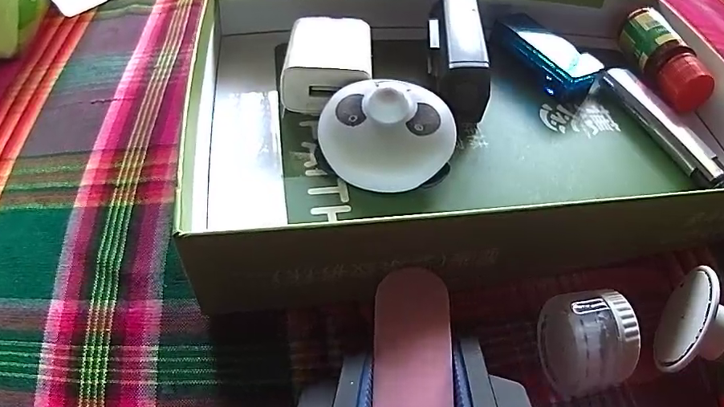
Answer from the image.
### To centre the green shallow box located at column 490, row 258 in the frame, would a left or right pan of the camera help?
right

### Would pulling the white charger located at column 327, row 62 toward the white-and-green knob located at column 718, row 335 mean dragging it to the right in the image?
yes

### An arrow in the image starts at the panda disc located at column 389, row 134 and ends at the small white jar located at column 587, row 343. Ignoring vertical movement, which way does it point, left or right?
right

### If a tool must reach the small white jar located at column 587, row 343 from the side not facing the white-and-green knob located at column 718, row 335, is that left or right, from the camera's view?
left

